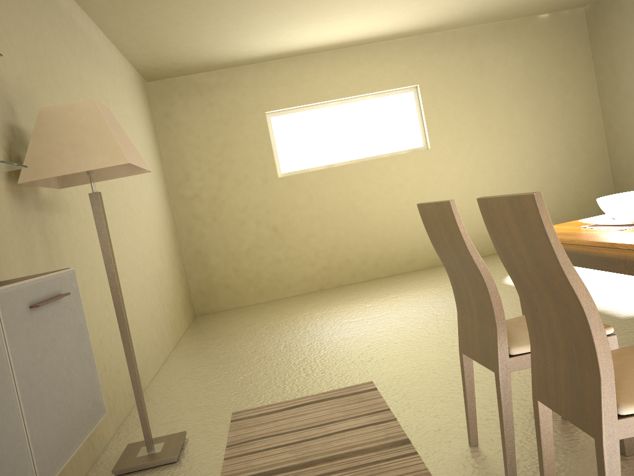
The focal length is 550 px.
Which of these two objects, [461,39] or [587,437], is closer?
[587,437]

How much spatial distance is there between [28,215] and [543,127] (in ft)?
21.5

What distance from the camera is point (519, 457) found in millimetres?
2093

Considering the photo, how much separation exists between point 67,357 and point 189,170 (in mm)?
5305

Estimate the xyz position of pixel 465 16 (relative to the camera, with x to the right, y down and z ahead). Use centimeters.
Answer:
(181, -269, 668)

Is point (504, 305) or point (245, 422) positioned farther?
point (504, 305)

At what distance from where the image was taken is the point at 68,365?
181 cm

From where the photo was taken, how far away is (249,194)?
6.99 m

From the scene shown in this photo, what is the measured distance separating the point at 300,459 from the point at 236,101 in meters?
5.34

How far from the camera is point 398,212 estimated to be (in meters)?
7.18

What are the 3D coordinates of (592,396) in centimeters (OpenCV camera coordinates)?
(68, 39, 135)

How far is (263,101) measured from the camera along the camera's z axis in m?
6.96

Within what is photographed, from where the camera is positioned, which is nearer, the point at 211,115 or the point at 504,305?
the point at 504,305

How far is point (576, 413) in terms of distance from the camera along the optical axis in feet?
4.69

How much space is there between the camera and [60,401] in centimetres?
170

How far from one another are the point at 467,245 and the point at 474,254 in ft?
0.13

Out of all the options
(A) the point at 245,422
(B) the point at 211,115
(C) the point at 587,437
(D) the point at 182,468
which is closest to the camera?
(C) the point at 587,437

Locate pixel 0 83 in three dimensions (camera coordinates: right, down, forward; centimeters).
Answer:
(-152, -74, 263)

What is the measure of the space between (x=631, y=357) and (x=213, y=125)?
6043mm

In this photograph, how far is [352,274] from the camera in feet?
23.5

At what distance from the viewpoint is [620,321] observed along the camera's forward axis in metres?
3.48

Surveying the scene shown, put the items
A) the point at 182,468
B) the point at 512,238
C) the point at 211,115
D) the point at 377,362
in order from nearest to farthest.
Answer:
1. the point at 512,238
2. the point at 182,468
3. the point at 377,362
4. the point at 211,115

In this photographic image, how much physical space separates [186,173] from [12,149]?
4.31 m
